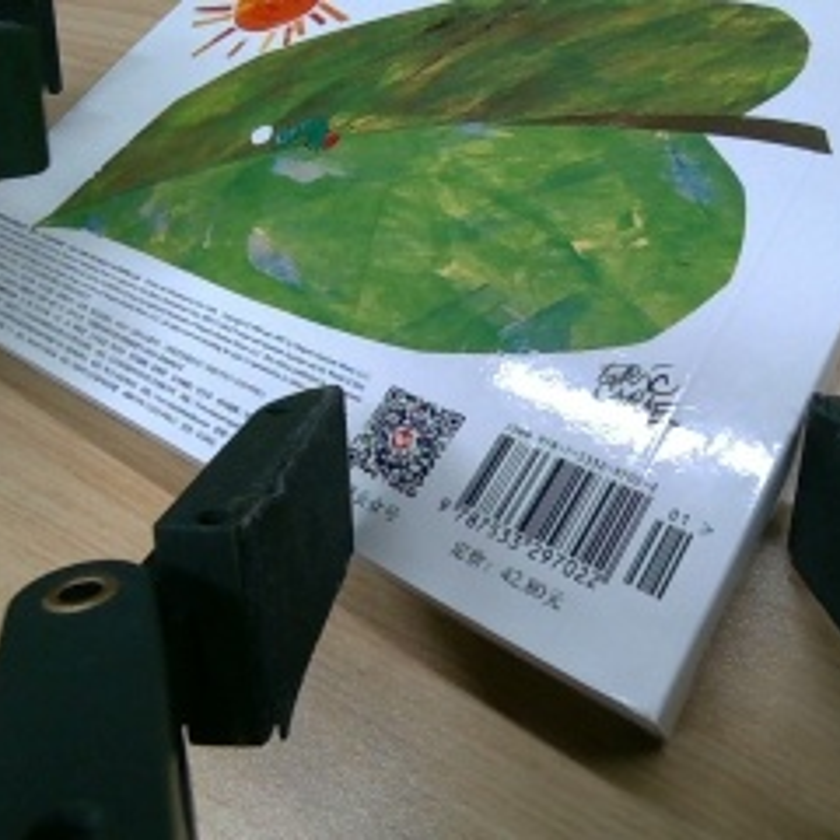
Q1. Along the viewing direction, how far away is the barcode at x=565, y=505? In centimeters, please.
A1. Maybe 9.3 centimeters.

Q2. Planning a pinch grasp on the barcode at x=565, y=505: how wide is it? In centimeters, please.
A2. I'd estimate 1.1 centimeters.

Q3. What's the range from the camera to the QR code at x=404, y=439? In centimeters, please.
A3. It's roughly 10.2 centimeters from the lens.

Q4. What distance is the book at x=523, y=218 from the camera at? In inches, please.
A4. Close to 4.7 inches.

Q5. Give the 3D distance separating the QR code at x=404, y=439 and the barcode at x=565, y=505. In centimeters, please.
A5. About 2.4 centimeters apart.

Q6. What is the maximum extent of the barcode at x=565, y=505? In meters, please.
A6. That's around 0.021 meters.

